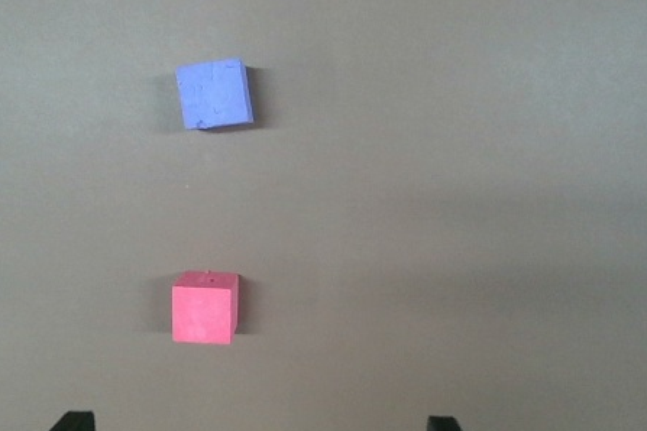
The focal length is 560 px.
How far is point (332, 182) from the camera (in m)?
0.598
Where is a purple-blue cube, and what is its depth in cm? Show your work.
Location: (213, 86)
Edge pixels: (181, 99), (248, 89)
Span in pixels = √((248 − 181)² + (99 − 89)²) = 68 px
Real span ≈ 6.4 cm
Distance = focal length × real span / span in pixels = 560 × 6.4 / 68 = 52.7 cm
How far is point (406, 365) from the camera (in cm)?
63.3
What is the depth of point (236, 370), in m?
0.638
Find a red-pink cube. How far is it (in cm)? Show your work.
Location: (203, 294)
Edge pixels: (205, 272), (205, 343)
Span in pixels = 343 − 272 = 71 px
Real span ≈ 7.4 cm
Distance = focal length × real span / span in pixels = 560 × 7.4 / 71 = 58.4 cm
